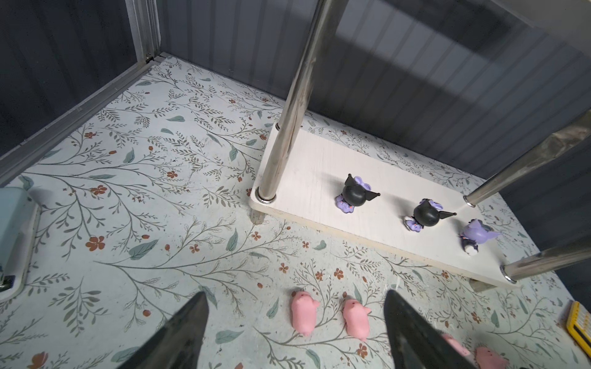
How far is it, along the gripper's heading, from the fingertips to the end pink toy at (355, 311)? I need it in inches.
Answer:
~4.7 in
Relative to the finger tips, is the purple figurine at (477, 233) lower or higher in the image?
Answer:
higher
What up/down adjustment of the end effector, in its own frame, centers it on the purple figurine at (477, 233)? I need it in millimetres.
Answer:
149 mm down
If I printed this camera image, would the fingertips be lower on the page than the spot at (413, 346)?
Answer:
no
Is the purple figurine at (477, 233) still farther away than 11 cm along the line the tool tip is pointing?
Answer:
yes
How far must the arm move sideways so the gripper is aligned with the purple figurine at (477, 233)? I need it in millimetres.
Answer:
324 mm right
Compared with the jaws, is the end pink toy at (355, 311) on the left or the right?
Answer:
right
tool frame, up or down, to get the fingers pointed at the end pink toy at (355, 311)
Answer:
down
